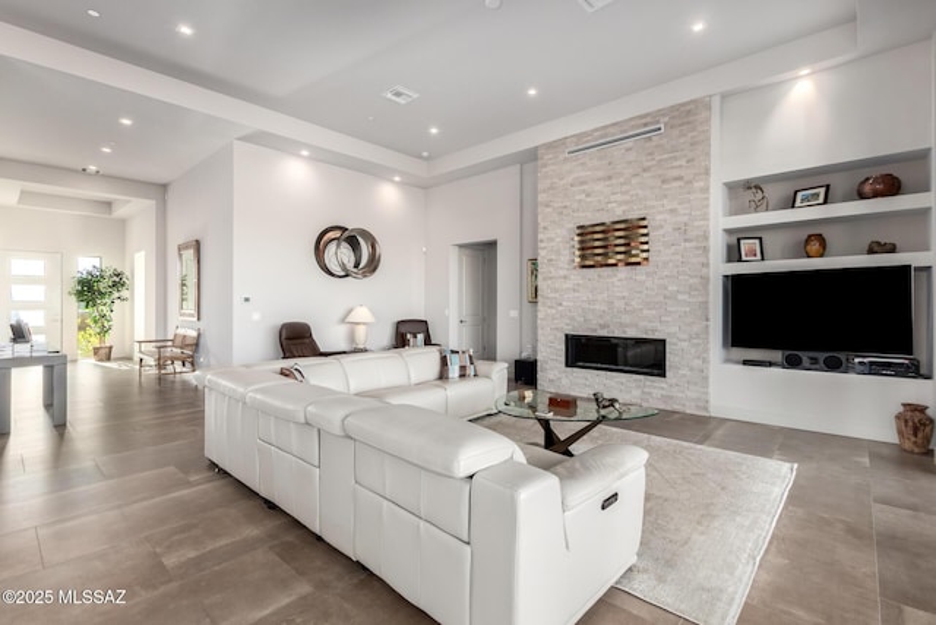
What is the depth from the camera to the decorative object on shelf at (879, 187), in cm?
407.8
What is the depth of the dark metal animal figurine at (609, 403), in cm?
327.0
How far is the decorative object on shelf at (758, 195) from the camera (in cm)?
492.2
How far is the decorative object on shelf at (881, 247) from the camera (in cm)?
415.2
